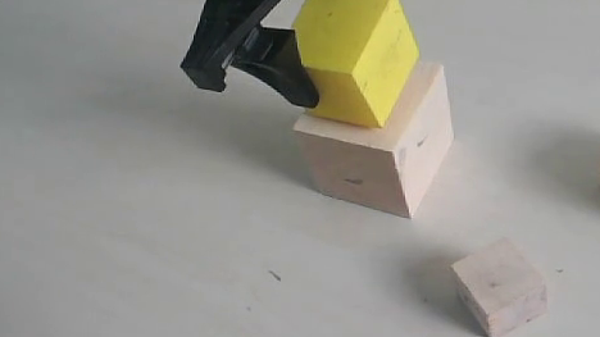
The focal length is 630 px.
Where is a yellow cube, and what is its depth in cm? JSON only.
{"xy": [355, 40], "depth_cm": 38.2}
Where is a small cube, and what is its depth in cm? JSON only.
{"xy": [501, 287], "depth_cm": 37.8}
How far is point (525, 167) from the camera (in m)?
0.463
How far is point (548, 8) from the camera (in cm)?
53.9
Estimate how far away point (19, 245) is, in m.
0.605
